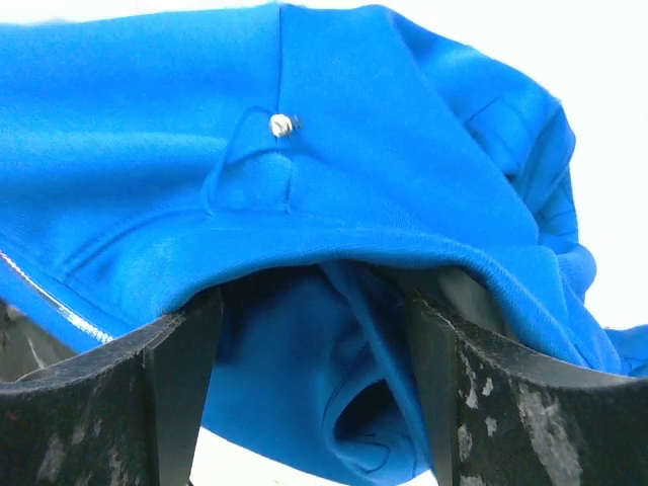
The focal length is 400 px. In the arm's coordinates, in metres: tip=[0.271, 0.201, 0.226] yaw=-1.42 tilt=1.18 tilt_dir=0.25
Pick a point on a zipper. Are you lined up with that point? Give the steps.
Zipper: pixel (73, 318)
Going straight down, the gripper lands at: (311, 297)
Offset right in the image ≈ -0.089 m
Offset up in the image ≈ -0.007 m
Image right, in the arm's axes = (cos(yaw), sin(yaw)) = (cos(-1.42), sin(-1.42)) = (0.150, -0.989)
Image up, in the arm's axes = (-sin(yaw), cos(yaw)) = (0.989, 0.150)
Move = offset right * image right + offset up * image up = -0.089 * (0.150, -0.989) + (-0.007) * (0.989, 0.150) = (-0.020, 0.087) m
Goal = tip + move = (0.271, 0.201) + (-0.020, 0.087) = (0.251, 0.288) m
Distance to move = sqrt((-0.020)^2 + 0.087^2) = 0.089 m
Lined up (within 0.02 m)? 0.089 >= 0.02, so no
